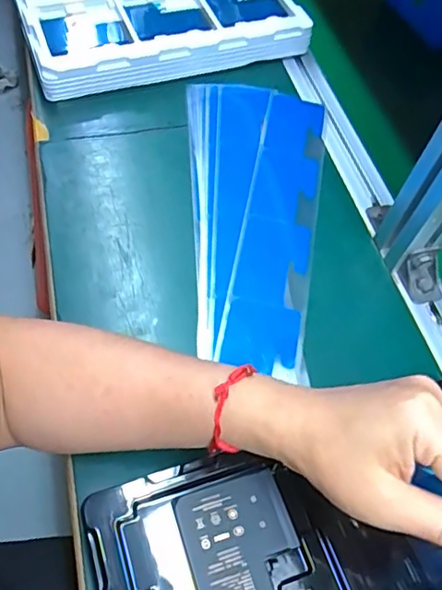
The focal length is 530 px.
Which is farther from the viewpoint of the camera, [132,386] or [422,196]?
[422,196]

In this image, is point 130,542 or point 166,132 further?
point 166,132

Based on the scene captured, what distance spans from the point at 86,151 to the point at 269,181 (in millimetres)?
189

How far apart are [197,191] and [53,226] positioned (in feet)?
0.463

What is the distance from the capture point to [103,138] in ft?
1.782

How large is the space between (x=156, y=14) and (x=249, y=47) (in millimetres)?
123

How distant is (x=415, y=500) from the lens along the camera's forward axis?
0.878ft

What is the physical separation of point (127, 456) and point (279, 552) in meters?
0.110

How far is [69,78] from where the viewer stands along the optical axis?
544 millimetres

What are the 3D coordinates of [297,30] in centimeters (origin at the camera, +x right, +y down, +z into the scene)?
(8.7, -30.4, 60.2)

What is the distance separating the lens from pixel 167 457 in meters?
0.356

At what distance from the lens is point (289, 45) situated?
0.609 m

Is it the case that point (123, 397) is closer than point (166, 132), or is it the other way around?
point (123, 397)

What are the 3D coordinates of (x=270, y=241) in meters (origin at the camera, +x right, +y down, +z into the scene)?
(0.044, -0.050, 0.491)

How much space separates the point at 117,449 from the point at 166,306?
134mm

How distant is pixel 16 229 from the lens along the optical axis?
1327mm

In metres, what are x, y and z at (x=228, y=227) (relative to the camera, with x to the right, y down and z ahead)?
(0.006, -0.064, 0.491)

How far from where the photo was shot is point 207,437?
32.9 cm

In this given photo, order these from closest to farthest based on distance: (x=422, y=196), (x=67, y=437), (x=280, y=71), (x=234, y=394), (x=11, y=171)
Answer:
(x=234, y=394) < (x=67, y=437) < (x=422, y=196) < (x=280, y=71) < (x=11, y=171)

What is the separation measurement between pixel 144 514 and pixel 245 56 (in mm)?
495

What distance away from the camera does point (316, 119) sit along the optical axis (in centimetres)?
57.3

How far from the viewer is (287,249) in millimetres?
488

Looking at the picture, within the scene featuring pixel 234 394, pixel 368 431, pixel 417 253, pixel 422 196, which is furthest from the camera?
pixel 417 253
